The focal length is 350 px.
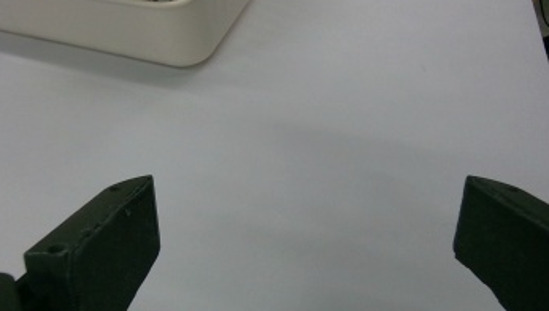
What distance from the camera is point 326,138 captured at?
19.4 cm

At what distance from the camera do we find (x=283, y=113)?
0.678ft

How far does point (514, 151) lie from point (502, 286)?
0.459 ft

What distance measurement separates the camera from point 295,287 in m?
0.144

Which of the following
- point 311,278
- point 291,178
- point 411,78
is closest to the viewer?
point 311,278

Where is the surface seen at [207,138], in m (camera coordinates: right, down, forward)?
(-0.038, -0.009, 0.195)

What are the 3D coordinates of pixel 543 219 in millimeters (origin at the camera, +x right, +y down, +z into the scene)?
(55, 13, 69)

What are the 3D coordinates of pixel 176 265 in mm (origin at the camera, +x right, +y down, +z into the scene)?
(-43, 49, 150)

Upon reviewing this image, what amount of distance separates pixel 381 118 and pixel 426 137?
0.027m

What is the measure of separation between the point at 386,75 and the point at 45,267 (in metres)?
0.215

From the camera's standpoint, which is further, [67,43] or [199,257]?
[67,43]

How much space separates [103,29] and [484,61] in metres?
0.251

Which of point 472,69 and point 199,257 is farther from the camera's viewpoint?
point 472,69

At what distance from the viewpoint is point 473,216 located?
0.282 ft

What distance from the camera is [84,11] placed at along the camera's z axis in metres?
0.207

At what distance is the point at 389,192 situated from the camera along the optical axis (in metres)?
0.172

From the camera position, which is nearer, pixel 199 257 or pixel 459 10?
pixel 199 257

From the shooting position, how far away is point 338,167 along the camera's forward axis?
0.596 ft

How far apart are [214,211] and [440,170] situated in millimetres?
118

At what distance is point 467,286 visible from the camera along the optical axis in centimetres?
14.3

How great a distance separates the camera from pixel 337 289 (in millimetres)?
143

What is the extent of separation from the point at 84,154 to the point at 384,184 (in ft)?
0.529

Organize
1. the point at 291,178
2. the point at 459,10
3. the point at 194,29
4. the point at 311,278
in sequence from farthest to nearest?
the point at 459,10
the point at 194,29
the point at 291,178
the point at 311,278
